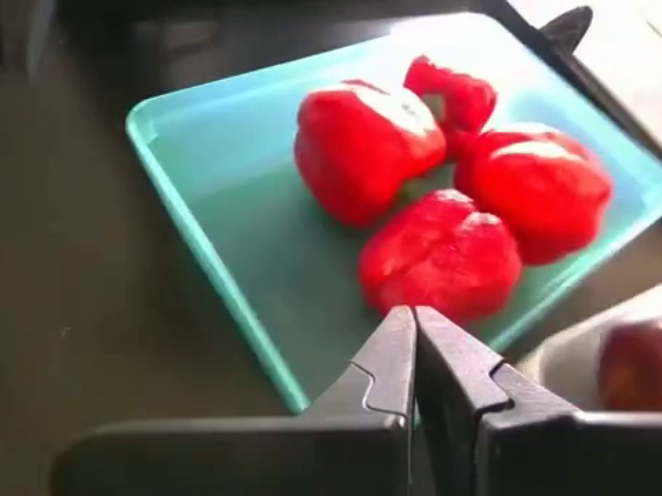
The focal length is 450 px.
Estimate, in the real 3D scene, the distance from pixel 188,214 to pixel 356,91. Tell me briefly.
The distance from pixel 188,214 to pixel 356,91 is 4.6 inches.
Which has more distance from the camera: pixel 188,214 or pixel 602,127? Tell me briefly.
Ranking pixel 602,127 and pixel 188,214 by depth, the farther comes out as pixel 602,127.
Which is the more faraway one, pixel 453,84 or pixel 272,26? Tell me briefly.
For pixel 453,84 versus pixel 272,26, the deeper object is pixel 272,26.
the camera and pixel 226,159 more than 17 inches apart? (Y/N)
N
